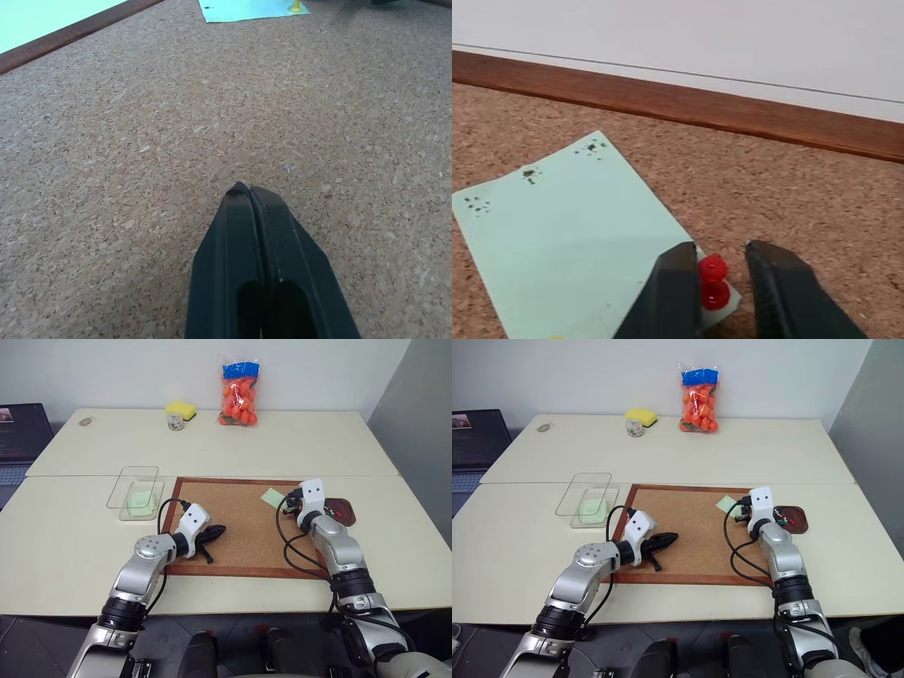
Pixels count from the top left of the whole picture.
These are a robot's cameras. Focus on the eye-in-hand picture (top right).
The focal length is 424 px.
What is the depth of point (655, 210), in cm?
12.0
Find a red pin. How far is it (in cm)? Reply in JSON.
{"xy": [711, 277], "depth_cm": 9.3}
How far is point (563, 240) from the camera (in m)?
0.113
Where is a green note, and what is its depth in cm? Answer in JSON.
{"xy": [582, 266], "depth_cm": 10.8}
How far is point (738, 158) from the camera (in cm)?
13.4
